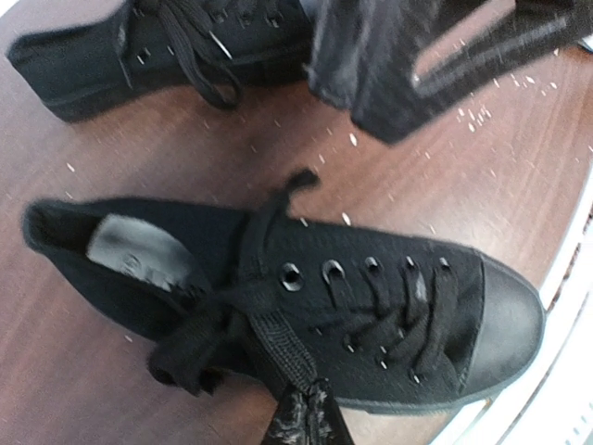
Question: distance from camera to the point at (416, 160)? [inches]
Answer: roughly 7.1 inches

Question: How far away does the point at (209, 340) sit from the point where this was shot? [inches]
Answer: roughly 3.5 inches

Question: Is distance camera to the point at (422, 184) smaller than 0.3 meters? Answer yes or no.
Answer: yes

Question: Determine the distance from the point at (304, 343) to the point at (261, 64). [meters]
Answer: roughly 0.155 meters

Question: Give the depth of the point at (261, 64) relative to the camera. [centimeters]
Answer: roughly 16.7 centimeters

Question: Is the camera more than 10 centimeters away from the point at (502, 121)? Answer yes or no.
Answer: yes

